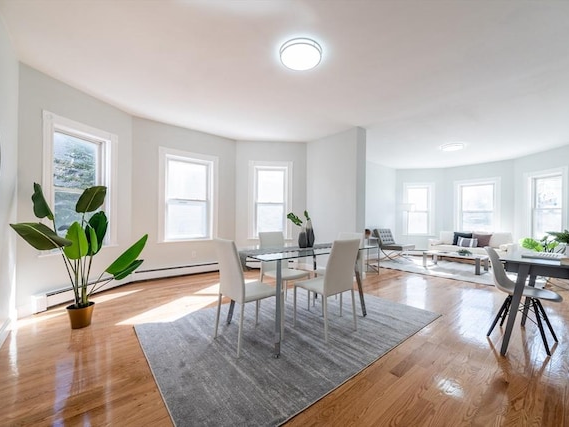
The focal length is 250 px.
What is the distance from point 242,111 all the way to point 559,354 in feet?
13.9

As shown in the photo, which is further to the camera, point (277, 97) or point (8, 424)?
point (277, 97)

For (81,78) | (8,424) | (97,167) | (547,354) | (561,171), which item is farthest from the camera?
(561,171)

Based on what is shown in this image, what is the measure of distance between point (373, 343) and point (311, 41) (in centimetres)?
267

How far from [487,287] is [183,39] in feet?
17.3

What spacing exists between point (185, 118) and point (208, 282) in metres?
2.66

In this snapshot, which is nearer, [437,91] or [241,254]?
[241,254]

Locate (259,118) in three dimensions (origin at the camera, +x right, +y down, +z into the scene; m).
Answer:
(-0.39, -1.50, 3.99)

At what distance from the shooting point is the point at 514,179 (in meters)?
6.24

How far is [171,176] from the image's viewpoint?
4498mm

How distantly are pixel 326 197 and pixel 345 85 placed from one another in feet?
7.63

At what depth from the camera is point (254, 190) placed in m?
5.23

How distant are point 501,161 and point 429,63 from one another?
19.1 feet

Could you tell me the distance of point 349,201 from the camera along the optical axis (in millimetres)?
4480

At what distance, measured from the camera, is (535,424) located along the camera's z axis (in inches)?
53.3

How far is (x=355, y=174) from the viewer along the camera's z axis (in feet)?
14.4

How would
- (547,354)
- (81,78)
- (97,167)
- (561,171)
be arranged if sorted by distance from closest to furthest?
(547,354) < (81,78) < (97,167) < (561,171)

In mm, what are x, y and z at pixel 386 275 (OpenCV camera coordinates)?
(1989, 1206, 4909)

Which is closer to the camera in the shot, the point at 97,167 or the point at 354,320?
the point at 354,320

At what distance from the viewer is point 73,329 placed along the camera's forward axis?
96.9 inches

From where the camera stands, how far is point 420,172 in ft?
25.7

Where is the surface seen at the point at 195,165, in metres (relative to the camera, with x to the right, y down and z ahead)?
(-1.67, -0.90, 4.79)

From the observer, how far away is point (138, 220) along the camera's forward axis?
4116 mm
